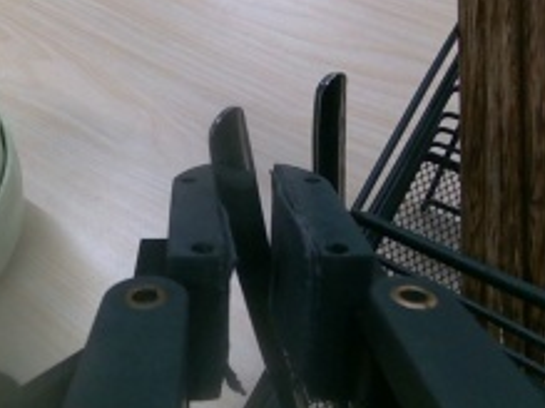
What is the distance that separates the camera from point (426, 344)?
0.217ft

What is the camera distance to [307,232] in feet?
0.28

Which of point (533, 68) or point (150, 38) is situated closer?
point (533, 68)

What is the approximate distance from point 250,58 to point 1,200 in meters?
0.18

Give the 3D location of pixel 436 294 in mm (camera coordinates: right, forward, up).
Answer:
(22, 77, -12)

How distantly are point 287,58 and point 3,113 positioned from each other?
17.4 cm

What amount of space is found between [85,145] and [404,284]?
24.9cm

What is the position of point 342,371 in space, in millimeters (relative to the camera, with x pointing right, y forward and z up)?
(10, 81, -24)

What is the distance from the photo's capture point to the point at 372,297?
0.08 m

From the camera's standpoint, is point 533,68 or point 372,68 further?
point 372,68

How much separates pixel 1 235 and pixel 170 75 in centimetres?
15.1

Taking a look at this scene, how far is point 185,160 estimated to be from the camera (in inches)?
11.35

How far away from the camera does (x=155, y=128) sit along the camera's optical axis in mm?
299

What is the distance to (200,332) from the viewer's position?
0.08 m

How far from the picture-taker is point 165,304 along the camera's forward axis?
0.07 metres

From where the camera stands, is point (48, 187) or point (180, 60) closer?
point (48, 187)

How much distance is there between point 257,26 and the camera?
13.51 inches

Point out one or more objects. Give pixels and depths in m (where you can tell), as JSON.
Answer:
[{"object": "brown wooden stick", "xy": [503, 65], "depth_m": 0.162}, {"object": "thin black flat strip", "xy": [227, 145]}]
